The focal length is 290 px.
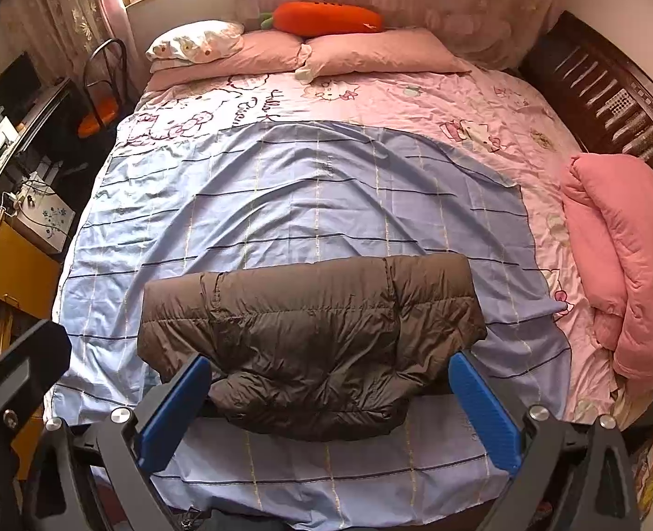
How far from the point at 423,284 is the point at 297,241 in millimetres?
289

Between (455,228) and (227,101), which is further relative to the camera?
(227,101)

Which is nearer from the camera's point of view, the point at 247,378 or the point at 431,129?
the point at 247,378

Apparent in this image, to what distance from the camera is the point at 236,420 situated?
1.224 ft

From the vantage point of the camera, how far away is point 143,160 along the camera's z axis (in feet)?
2.440

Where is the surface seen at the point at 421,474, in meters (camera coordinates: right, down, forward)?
(0.177, 0.390, 0.408)

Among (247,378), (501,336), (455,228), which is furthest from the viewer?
(455,228)

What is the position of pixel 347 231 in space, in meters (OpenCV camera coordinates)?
(0.046, -0.075, 0.629)

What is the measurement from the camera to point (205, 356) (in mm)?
417

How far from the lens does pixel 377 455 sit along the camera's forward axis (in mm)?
433

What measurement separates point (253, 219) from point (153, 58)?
1.018 meters

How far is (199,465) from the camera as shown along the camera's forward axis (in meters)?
0.408

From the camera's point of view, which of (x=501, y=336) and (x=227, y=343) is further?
(x=501, y=336)

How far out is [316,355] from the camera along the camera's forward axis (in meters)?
0.408

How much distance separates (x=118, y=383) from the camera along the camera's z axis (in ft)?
1.517

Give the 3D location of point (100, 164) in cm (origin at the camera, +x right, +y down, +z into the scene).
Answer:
(-148.0, -67.2, 134.1)

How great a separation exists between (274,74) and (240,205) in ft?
2.241

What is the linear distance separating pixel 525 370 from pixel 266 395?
21.14 inches

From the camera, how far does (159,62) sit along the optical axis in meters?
0.840

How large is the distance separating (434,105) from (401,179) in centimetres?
42.4

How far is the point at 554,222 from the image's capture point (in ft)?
2.103

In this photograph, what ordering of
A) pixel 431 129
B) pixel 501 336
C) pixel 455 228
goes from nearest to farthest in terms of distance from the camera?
pixel 501 336 < pixel 455 228 < pixel 431 129

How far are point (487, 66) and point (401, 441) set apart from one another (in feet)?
5.533
